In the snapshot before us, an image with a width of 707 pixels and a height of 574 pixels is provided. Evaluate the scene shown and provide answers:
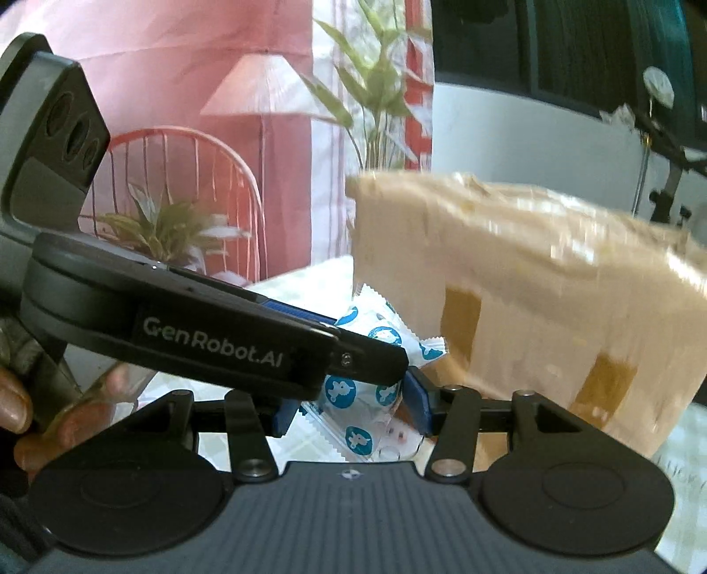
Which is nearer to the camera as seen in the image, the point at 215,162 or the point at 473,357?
the point at 473,357

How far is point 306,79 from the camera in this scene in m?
0.538

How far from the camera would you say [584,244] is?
140 mm

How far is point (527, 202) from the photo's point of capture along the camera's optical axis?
164 mm

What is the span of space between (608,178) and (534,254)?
4.812ft

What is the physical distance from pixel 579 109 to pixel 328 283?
4.536 ft

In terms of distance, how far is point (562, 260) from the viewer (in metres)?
0.150

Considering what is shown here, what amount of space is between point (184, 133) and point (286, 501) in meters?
0.559

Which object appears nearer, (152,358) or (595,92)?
(152,358)

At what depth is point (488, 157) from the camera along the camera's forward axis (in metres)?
1.080

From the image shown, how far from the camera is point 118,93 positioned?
342 millimetres

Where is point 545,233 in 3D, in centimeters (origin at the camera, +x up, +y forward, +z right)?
(3.2, 15.5, 10.6)

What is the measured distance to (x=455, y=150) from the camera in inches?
42.09

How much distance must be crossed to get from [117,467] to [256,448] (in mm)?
31

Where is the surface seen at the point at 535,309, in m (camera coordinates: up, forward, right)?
(-0.010, 0.171, 0.108)

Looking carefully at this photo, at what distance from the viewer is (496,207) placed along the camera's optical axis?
0.176 m

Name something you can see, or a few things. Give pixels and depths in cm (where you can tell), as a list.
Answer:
- red wire chair [199,177]
- taped cardboard box [530,287]: 16.9 cm

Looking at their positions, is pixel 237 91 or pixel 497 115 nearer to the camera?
pixel 237 91
